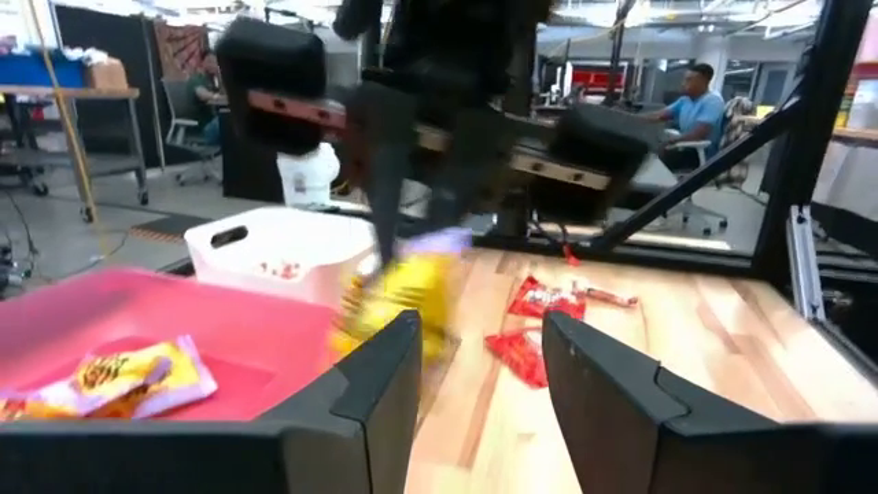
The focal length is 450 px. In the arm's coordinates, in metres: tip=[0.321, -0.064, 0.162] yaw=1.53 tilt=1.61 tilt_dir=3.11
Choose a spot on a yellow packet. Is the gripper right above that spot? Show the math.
Yellow packet: pixel (399, 295)
Where the gripper would land: below the image
Error right in the image ≈ -0.024 m
Error up in the image ≈ 0.043 m
Image right, in the arm's axes = (cos(yaw), sin(yaw)) = (cos(1.53), sin(1.53)) = (0.041, 0.999)
Image up, in the arm's axes = (-sin(yaw), cos(yaw)) = (-0.999, 0.041)
Move = error right × image right + error up × image up = -0.024 × (0.041, 0.999) + 0.043 × (-0.999, 0.041) = (-0.044, -0.022) m
New position = tip + move = (0.321, -0.064) + (-0.044, -0.022) = (0.277, -0.086) m
Length of the move = √((-0.044)² + (-0.022)²) = 0.049 m
Lined up (within 0.02 m)? 0.049 ≥ 0.02, so no
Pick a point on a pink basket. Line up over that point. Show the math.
Pink basket: pixel (82, 309)
Where the gripper would land: below the image
Error right in the image ≈ -0.317 m
Error up in the image ≈ 0.251 m
Image right, in the arm's axes = (cos(yaw), sin(yaw)) = (cos(1.53), sin(1.53)) = (0.041, 0.999)
Image up, in the arm's axes = (-sin(yaw), cos(yaw)) = (-0.999, 0.041)
Move = error right × image right + error up × image up = -0.317 × (0.041, 0.999) + 0.251 × (-0.999, 0.041) = (-0.264, -0.306) m
New position = tip + move = (0.321, -0.064) + (-0.264, -0.306) = (0.057, -0.370) m
Length of the move = √((-0.264)² + (-0.306)²) = 0.404 m
Lined up already (within 0.02 m)? 0.404 ≥ 0.02, so no
